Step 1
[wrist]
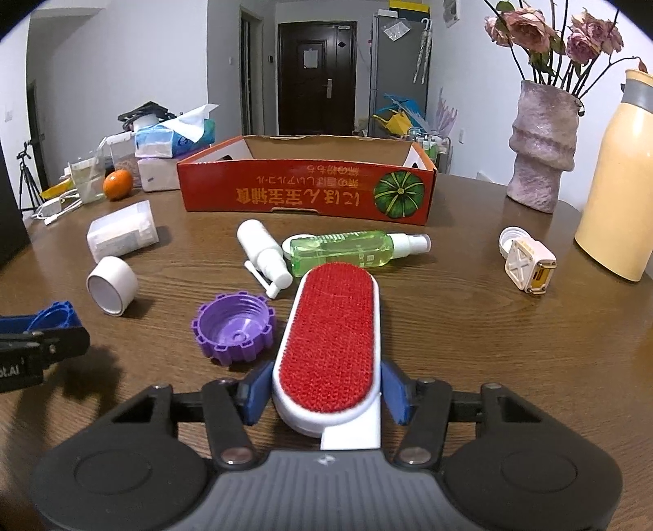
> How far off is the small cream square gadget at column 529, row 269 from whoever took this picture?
23.0 cm
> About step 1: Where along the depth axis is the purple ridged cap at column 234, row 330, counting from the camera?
19.6 cm
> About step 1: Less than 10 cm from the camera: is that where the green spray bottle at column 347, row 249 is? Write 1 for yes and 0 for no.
0
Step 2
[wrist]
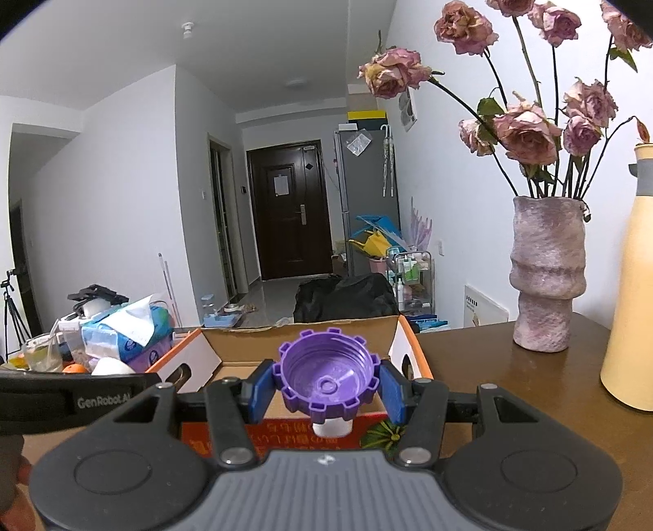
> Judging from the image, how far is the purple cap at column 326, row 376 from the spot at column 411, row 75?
29.6 cm
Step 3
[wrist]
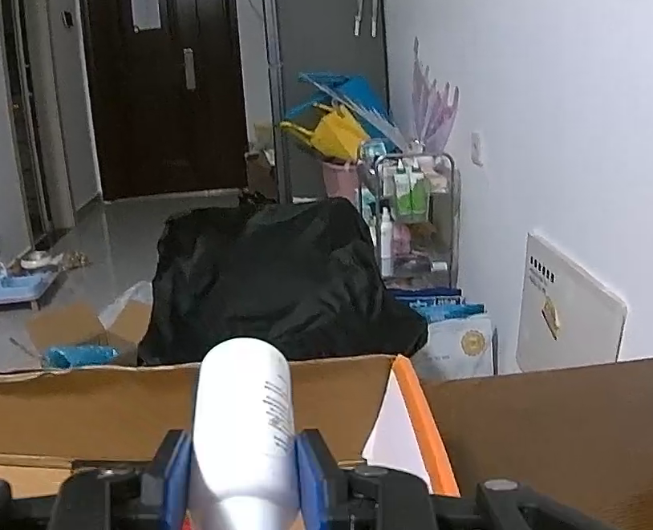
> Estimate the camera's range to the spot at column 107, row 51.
397.9 cm
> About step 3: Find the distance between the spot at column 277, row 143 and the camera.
277.6 cm
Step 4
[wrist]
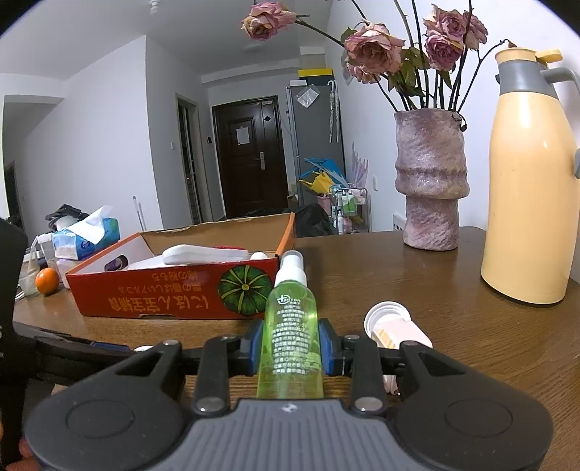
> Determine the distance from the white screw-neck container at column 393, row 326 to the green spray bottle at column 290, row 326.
9.7 cm
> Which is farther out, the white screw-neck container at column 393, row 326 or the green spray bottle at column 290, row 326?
the white screw-neck container
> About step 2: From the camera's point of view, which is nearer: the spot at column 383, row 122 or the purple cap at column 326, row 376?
the purple cap at column 326, row 376
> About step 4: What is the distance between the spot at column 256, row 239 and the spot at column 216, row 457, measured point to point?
44.9 cm
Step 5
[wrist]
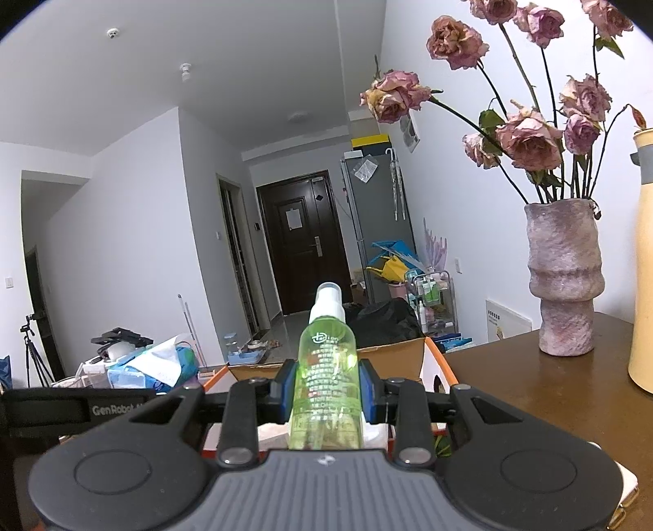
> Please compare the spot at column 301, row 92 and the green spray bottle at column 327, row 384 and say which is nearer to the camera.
the green spray bottle at column 327, row 384
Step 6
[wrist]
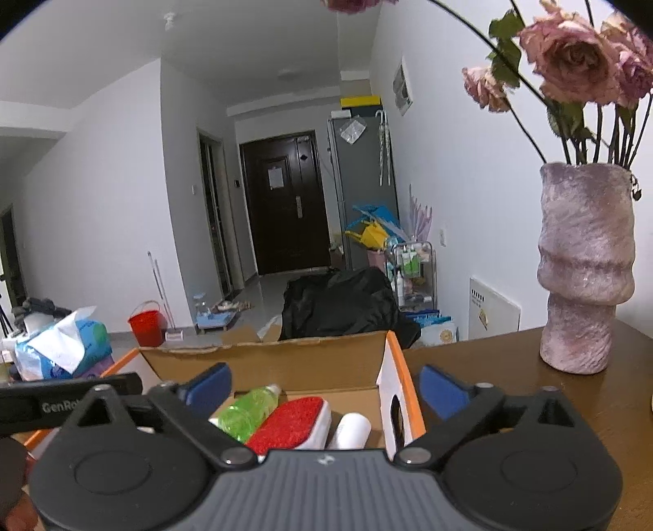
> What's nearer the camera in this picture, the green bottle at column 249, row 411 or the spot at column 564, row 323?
the green bottle at column 249, row 411
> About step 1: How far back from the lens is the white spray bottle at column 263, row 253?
23.9 cm
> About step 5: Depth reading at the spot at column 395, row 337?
141.5 cm
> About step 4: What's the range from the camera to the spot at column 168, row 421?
4.6 cm
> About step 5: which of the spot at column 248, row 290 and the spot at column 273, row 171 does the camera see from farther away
the spot at column 273, row 171
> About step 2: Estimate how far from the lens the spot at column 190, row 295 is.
255.8 cm
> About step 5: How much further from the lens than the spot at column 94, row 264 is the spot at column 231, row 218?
110.7 cm
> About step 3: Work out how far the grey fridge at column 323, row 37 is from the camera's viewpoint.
258.5 cm
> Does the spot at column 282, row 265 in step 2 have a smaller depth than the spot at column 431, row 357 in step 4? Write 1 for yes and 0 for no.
0
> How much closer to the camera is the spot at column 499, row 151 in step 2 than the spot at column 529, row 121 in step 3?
39.2 cm
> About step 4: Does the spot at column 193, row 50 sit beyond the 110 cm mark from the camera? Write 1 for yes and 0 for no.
1
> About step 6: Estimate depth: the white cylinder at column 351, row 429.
23.1 cm
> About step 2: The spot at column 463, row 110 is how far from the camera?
104.1 cm
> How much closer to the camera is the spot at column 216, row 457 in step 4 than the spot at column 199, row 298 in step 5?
253.3 cm
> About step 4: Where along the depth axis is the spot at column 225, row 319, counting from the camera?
28.8 cm
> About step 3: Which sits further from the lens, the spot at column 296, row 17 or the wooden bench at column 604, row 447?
the spot at column 296, row 17
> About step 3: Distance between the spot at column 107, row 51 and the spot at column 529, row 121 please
362.4 cm
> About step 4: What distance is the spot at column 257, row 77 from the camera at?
375.1 cm
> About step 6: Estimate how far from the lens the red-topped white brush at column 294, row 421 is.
21.8 cm
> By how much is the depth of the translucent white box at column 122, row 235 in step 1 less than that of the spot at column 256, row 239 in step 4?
21.0 cm
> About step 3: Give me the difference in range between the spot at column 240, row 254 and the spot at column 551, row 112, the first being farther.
18.1 cm
